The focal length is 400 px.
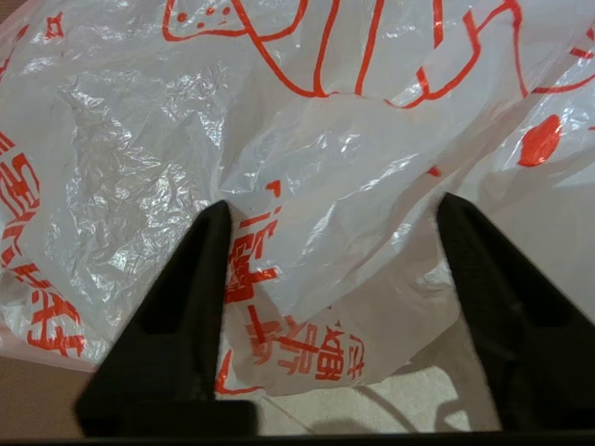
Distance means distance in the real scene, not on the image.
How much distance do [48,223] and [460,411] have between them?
28.3cm

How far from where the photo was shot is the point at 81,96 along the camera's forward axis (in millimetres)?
152

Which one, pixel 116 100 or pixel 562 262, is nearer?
pixel 116 100

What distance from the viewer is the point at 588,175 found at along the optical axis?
0.646 ft

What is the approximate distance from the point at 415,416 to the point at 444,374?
4.2 cm

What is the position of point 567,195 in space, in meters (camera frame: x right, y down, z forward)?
(0.135, -0.014, 0.204)

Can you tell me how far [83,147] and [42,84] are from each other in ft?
0.109

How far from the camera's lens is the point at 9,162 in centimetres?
17.0

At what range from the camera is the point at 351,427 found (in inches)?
13.37

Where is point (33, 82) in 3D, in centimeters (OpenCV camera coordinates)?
(-10.4, -5.5, 16.1)

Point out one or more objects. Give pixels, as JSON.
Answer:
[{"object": "new bag", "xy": [297, 155]}]

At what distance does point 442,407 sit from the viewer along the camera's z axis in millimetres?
298

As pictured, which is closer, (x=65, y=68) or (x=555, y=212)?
(x=65, y=68)

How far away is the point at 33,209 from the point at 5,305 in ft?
0.167

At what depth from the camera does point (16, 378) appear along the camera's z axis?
263 millimetres

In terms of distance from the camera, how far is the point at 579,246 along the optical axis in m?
0.203

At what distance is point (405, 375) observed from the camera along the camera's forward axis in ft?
1.043
